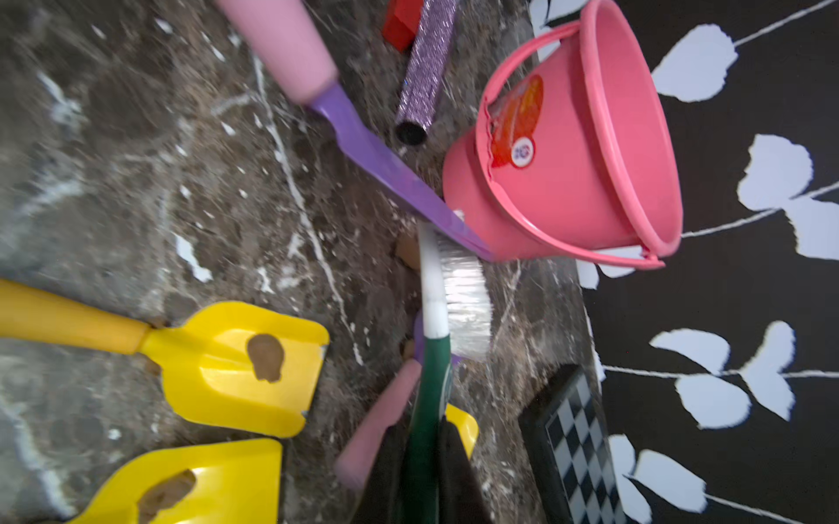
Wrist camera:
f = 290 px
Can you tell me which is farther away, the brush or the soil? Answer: the soil
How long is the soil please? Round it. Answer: 3 cm
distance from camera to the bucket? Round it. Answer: 23 cm
